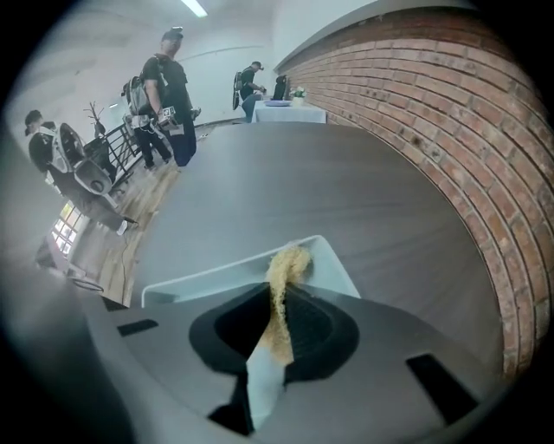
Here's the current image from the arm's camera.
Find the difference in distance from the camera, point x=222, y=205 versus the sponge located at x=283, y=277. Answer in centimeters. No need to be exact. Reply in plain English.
Compared with the sponge located at x=283, y=277, point x=222, y=205 is farther from the lens by 10 cm.
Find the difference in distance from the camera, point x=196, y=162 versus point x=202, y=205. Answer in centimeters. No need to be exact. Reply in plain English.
Compared with point x=202, y=205, point x=196, y=162 is farther from the lens by 9 cm.
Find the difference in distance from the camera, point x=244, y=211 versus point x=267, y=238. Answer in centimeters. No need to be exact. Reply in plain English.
Compared with point x=267, y=238, point x=244, y=211 is farther from the lens by 3 cm.
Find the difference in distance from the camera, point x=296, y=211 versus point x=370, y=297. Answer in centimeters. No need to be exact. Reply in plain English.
Compared with point x=370, y=297, point x=296, y=211 is farther from the lens by 8 cm.
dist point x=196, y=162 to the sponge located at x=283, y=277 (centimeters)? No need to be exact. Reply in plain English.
As the crow flies, point x=196, y=162 to the sponge located at x=283, y=277 is 36 cm.
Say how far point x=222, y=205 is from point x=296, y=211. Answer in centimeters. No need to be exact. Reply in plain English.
Point x=222, y=205 and point x=296, y=211 are 12 cm apart.
